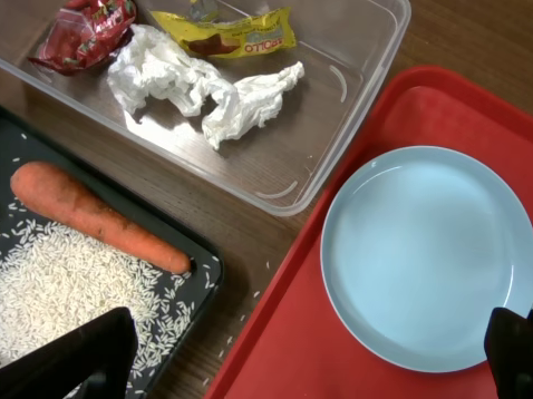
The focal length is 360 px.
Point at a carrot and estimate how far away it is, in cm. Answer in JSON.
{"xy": [47, 188], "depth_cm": 27.5}
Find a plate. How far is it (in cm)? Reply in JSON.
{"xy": [430, 253], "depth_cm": 31.8}
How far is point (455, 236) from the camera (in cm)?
32.2
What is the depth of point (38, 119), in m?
0.321
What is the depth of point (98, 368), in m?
0.080
